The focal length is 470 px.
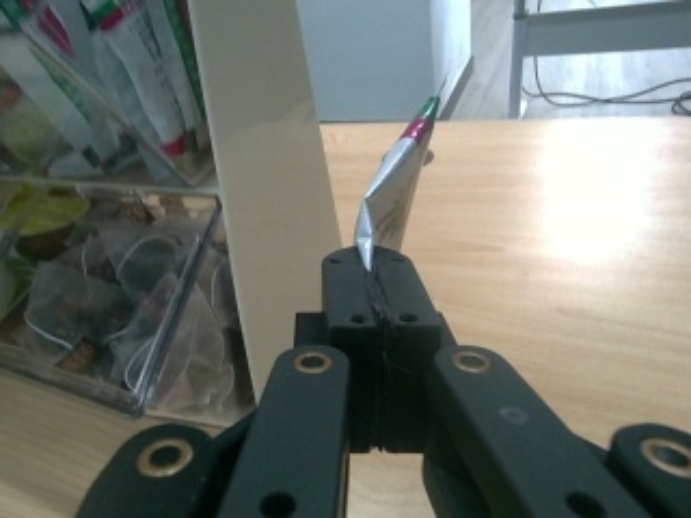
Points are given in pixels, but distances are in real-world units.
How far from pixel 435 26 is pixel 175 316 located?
1819 mm

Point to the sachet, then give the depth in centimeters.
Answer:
(396, 182), 12.8 centimeters

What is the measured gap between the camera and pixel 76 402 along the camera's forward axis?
28.1cm

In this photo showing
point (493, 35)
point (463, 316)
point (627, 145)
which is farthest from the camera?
point (493, 35)

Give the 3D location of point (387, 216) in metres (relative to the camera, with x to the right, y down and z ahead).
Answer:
(0.012, -0.012, 0.132)

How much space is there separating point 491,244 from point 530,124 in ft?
0.671

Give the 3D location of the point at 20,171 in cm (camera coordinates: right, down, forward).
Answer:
(-18.1, -4.9, 25.0)

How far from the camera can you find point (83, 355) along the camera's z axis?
208mm

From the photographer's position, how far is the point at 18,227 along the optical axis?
0.266 m

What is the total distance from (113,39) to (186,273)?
87mm

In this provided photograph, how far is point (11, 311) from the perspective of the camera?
9.16 inches

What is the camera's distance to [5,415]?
279 mm

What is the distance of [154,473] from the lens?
0.172ft

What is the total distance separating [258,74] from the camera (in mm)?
203

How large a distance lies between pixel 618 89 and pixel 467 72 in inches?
26.28

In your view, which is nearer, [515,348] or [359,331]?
[359,331]

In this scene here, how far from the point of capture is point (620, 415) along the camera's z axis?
226 millimetres

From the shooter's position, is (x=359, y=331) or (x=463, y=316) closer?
(x=359, y=331)
